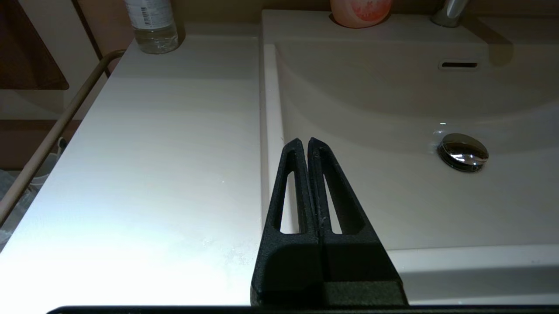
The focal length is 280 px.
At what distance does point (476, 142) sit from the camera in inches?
17.39

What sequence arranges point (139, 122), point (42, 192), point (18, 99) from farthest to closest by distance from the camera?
1. point (18, 99)
2. point (139, 122)
3. point (42, 192)

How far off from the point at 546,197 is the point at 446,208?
144mm

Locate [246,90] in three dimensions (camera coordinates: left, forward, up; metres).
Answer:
(0.050, 0.420, 0.106)

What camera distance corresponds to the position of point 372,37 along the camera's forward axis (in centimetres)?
42.7

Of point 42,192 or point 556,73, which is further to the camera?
point 556,73

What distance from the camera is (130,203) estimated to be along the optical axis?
28.8cm

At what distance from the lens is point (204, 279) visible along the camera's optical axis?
24.0 cm

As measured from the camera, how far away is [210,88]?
419 mm

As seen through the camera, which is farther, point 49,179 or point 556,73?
point 556,73

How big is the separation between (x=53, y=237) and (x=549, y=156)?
0.646 m

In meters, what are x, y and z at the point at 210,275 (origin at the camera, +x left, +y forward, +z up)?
(0.060, 0.243, -0.097)

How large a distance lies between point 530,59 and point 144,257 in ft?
1.977

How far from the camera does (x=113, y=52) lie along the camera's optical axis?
50.8 centimetres

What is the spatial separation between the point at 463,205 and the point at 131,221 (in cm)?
39.9

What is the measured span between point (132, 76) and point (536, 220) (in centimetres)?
59.3

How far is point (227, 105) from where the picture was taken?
1.296 ft

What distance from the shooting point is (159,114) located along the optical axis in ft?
1.238

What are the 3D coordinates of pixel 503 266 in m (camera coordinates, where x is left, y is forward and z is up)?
(-0.154, 0.193, -0.071)

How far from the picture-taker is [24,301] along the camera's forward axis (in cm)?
22.5

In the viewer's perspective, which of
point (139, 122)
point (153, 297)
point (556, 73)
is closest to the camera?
point (153, 297)

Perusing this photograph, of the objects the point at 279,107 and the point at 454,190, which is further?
the point at 454,190

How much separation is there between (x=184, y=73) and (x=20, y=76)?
14.96 inches
